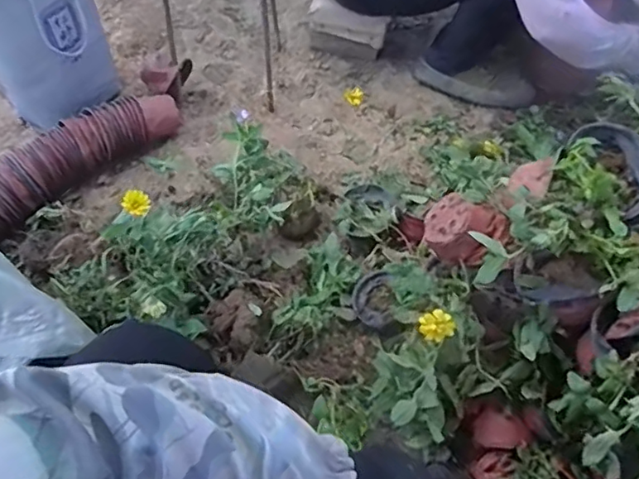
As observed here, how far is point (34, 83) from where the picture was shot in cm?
104.4

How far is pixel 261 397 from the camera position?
1.359 feet

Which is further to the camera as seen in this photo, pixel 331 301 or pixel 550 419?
pixel 331 301

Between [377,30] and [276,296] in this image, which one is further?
[377,30]

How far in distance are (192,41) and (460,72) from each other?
0.632 metres

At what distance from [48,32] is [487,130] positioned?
2.787 ft

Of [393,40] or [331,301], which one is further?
[393,40]

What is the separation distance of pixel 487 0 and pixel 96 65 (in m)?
0.780

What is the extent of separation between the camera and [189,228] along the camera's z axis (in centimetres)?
71.5

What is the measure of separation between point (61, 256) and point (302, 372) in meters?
0.421

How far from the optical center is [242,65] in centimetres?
126.8

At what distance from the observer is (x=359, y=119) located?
44.93 inches

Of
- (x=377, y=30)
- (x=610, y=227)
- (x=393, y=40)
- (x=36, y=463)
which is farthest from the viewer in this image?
(x=393, y=40)

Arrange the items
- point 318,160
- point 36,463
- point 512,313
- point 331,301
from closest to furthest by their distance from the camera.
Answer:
point 36,463, point 512,313, point 331,301, point 318,160

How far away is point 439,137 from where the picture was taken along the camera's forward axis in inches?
43.37

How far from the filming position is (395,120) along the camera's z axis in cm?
113.6

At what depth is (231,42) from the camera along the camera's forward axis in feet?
4.285

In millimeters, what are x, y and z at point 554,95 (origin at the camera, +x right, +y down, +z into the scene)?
(489, -303, 1163)

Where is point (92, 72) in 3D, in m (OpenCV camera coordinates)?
(-0.469, -0.346, 1.123)

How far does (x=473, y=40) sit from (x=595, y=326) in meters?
0.707

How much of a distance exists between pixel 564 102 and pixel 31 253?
104.6cm

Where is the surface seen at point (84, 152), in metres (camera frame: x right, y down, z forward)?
(-0.416, -0.155, 0.972)

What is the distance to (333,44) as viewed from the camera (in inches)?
49.42
